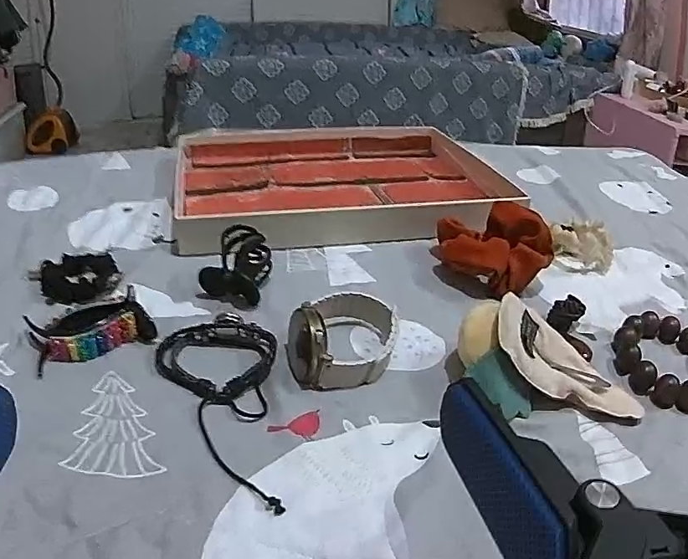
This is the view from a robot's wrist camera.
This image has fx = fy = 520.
By my estimate, the point at x=351, y=135 is 64.7 centimeters from the camera.
By my estimate, the point at x=561, y=328 is 35.6 centimeters from the camera.
By my estimate, the point at x=73, y=223 is 44.2 centimeters from the camera.
By my estimate, the point at x=17, y=483 is 20.4 centimeters from the camera.
By my estimate, the point at x=392, y=218 is 44.5 centimeters from the camera.
By my estimate, the point at x=146, y=317 is 31.4 centimeters from the camera.
